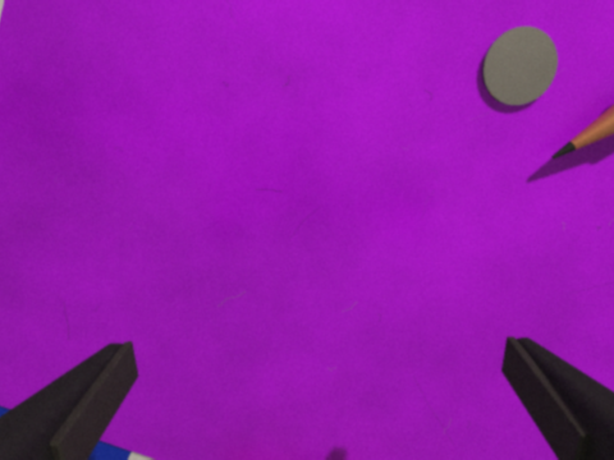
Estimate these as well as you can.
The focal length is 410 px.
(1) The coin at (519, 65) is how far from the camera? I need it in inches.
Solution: roughly 5.3 in
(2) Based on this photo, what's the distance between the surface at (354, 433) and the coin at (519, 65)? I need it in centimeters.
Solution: roughly 16.1 cm
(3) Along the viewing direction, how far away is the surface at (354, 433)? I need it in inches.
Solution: roughly 7.2 in
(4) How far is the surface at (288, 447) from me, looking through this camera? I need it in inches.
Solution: roughly 7.3 in
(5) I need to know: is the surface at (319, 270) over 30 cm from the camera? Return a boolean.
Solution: false
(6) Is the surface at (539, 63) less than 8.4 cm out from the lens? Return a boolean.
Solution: false
